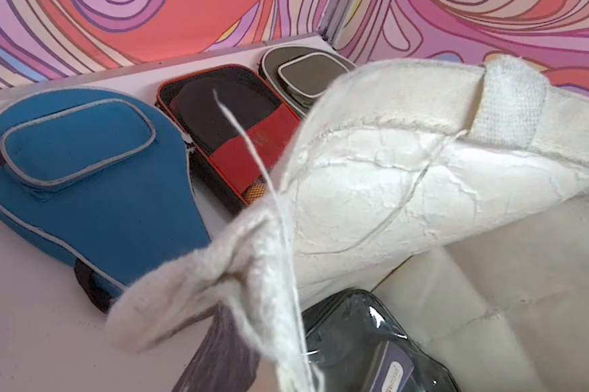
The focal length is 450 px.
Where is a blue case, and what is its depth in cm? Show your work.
Pixel: (78, 159)
Edge pixels: (18, 233), (177, 129)
Apparent size = √((177 − 18)² + (233 − 129)²) = 190 px
Actual size ≈ 19.1 cm
Distance = focal length × actual size ÷ apparent size = 450 × 19.1 ÷ 190 = 45.2 cm
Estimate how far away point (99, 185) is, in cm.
44.5
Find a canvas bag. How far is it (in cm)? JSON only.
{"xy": [516, 201], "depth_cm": 23.2}
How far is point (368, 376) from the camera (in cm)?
33.4
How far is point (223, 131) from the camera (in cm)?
56.0
